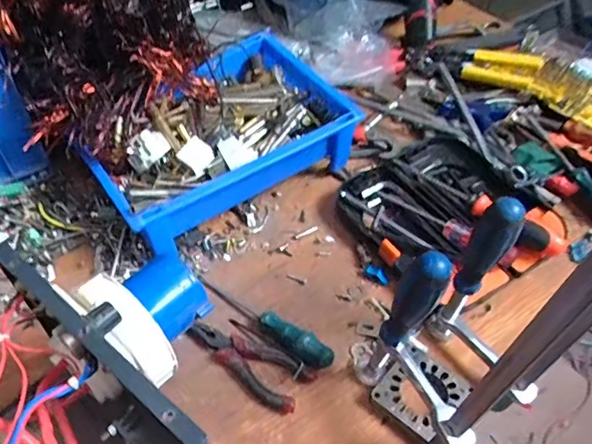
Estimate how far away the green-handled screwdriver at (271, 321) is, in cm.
52.0
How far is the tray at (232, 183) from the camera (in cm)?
62.4
